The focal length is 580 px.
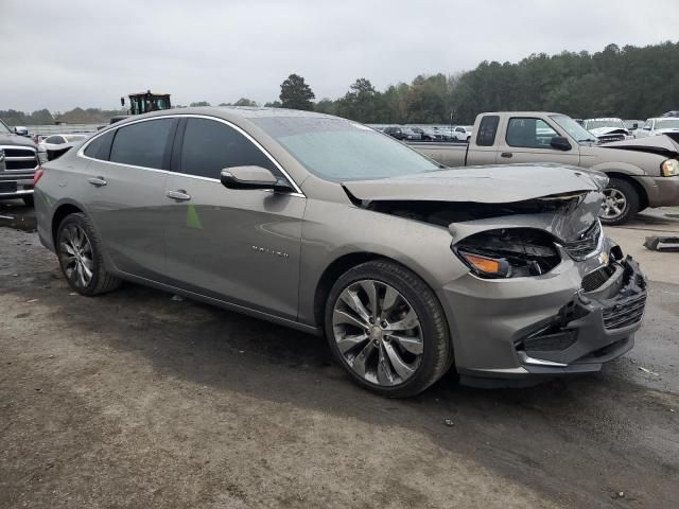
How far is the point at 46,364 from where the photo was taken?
147 inches

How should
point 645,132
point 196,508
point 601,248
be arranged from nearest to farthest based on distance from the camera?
point 196,508 < point 601,248 < point 645,132

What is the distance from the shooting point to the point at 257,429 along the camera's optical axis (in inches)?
116

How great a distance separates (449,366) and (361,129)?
2243 millimetres

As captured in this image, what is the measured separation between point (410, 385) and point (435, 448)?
0.42 m

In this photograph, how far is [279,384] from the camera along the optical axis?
347 cm

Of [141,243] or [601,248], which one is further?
[141,243]

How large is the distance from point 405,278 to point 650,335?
2388mm

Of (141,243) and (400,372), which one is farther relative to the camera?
(141,243)

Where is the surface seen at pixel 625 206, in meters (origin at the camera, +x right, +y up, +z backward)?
(4.37, 0.74, -8.80)

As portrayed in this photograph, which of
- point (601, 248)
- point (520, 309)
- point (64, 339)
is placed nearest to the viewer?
point (520, 309)

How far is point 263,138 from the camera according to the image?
3762mm

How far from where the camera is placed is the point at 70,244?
508cm

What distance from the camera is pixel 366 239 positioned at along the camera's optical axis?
316 cm

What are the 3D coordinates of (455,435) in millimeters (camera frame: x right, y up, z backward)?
(589, -917, -2920)

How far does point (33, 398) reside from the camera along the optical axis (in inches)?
128

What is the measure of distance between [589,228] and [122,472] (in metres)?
2.82

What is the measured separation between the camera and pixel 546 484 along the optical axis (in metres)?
2.53

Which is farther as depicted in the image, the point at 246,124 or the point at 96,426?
the point at 246,124

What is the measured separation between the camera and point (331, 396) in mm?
3320

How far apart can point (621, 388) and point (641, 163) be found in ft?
20.7

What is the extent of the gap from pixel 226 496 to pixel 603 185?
9.20 ft

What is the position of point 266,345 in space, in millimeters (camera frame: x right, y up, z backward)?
(-515, -643, -4082)
